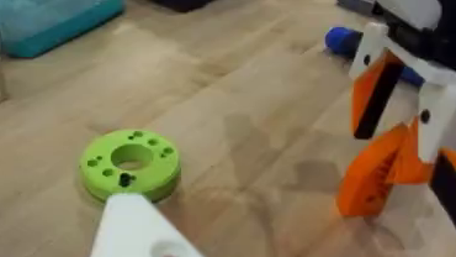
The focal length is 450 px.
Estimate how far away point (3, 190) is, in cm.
38.4
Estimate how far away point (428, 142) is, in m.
0.305
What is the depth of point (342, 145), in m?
0.489
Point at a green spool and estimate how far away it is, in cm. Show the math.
Location: (130, 164)
Opposite edges: (80, 165), (179, 165)
Apparent span = 179 − 80 = 99 px
True span ≈ 8.5 cm
Distance = focal length × true span ÷ apparent span = 450 × 8.5 ÷ 99 = 38.6 cm
